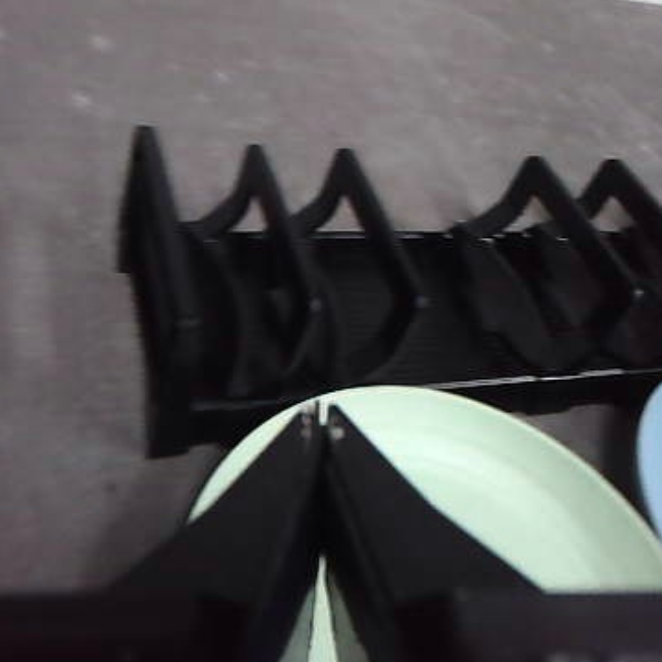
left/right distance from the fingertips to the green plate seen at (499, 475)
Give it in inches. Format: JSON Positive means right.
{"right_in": 3.0}
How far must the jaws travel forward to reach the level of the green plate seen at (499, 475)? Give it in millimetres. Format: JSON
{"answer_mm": 191}
